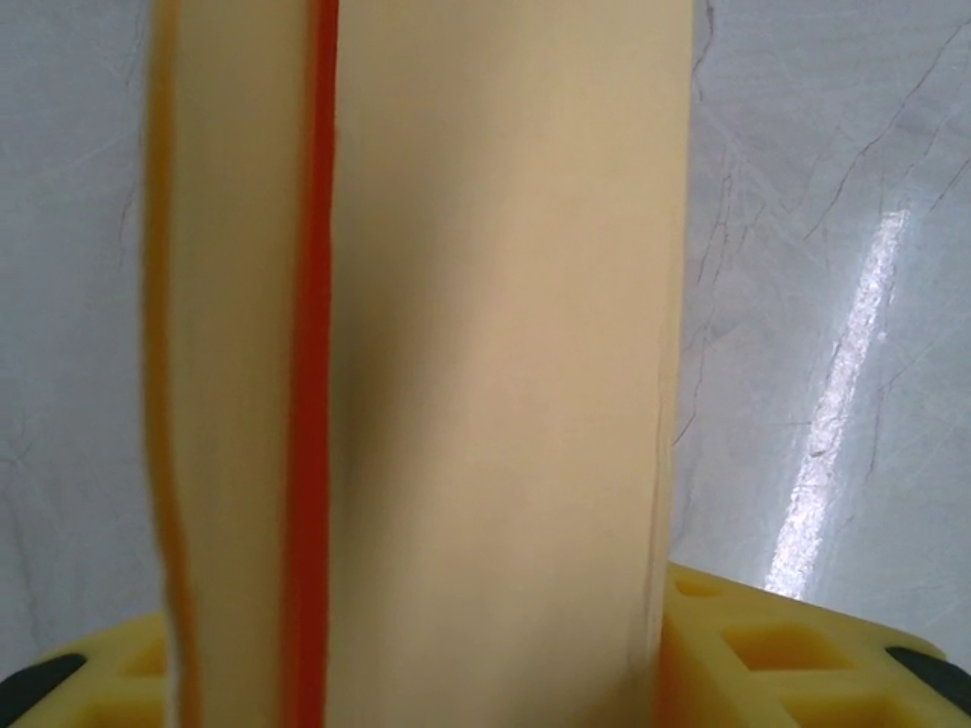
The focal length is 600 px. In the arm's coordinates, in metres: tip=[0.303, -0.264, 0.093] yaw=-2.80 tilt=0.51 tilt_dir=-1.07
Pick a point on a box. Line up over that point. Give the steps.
Box: pixel (501, 304)
Going straight down, the gripper lands at: (482, 591)
Error right in the picture: about 0.005 m
Error up in the picture: about 0.041 m
Picture right, in the arm's axes = (cos(yaw), sin(yaw)) = (cos(-2.80), sin(-2.80)) = (-0.942, -0.335)
Picture up, in the arm's axes = (-sin(yaw), cos(yaw)) = (0.335, -0.942)
Move = error right * picture right + error up * picture up = 0.005 * (-0.942, -0.335) + 0.041 * (0.335, -0.942) = (0.009, -0.040) m
New position = tip + move = (0.303, -0.264) + (0.009, -0.040) = (0.312, -0.304) m
Length of the move = sqrt(0.009^2 + (-0.040)^2) = 0.041 m
Lined up to begin with (within 0.02 m)? 0.041 >= 0.02, so no
